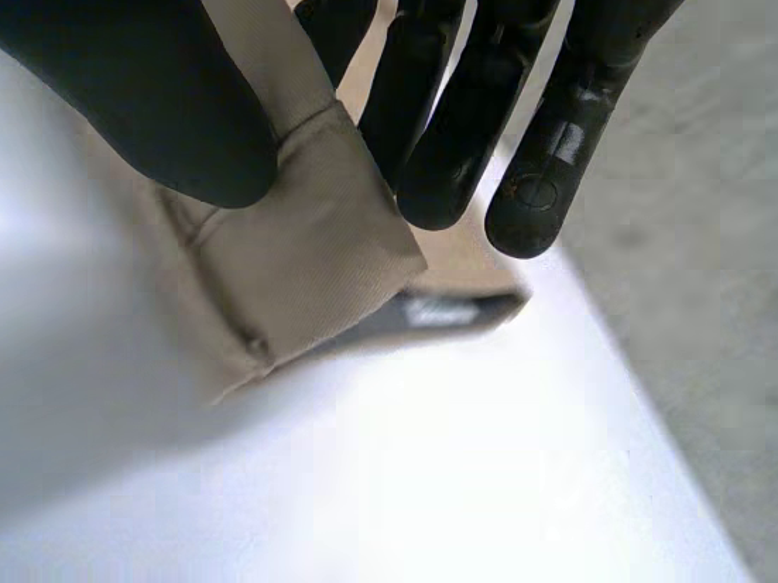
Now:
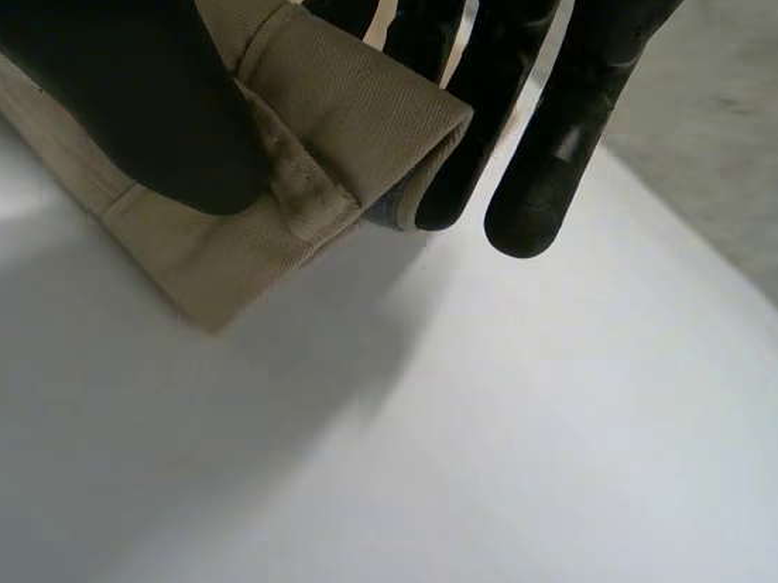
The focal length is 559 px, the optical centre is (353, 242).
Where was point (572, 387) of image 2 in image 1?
out of view
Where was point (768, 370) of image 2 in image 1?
out of view
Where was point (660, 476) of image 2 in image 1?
out of view
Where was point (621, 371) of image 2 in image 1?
out of view
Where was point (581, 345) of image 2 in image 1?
out of view
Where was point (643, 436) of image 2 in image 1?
out of view
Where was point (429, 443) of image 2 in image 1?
out of view
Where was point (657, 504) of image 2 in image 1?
out of view
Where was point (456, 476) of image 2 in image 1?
out of view
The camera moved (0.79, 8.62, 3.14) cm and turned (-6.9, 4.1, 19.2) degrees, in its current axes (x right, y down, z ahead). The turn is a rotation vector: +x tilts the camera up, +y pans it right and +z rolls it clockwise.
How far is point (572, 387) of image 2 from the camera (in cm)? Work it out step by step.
Same point in image 1: out of view, so can't triangulate
Depth ≈ 26.2 cm
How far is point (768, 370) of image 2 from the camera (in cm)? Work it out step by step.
Same point in image 1: out of view, so can't triangulate
Depth ≈ 40.9 cm
